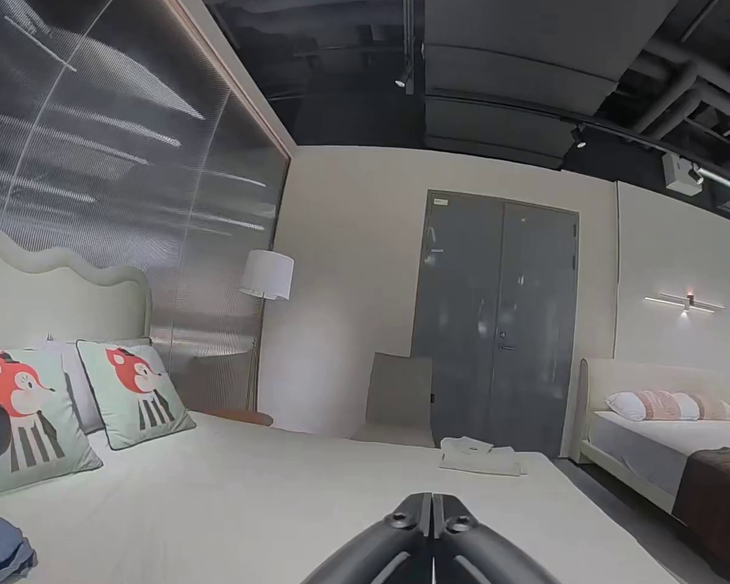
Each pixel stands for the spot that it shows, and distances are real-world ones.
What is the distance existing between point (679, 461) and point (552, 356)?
1602mm

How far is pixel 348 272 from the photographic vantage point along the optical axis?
10.062ft

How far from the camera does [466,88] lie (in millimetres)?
2242

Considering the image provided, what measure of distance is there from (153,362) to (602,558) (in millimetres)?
1591

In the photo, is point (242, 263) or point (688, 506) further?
point (242, 263)

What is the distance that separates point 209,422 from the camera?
1.34 metres

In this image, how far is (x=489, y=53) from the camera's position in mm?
1830

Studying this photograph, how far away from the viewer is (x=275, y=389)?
2.96 metres

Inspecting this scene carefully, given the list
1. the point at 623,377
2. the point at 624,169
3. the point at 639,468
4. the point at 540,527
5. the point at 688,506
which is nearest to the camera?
the point at 540,527

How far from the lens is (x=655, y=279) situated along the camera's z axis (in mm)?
2565

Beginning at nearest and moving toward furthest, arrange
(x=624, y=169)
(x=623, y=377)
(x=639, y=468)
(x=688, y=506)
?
(x=688, y=506)
(x=639, y=468)
(x=623, y=377)
(x=624, y=169)

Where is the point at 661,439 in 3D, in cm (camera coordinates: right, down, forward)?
(167.0, 80.5, 133.5)

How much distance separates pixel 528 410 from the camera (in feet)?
8.65

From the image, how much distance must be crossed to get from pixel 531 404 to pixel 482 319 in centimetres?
87.7

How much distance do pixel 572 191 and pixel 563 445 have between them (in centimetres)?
243.8

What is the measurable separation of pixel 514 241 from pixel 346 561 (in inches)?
124.68

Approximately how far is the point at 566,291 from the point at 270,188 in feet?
9.33

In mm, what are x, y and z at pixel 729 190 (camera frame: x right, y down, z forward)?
(3962, -1432, 2327)

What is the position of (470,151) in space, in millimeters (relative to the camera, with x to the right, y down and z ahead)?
(931, -1357, 3036)

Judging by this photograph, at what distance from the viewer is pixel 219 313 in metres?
2.48

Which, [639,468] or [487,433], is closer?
[639,468]

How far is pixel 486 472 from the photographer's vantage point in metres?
0.98

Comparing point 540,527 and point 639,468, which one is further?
point 639,468
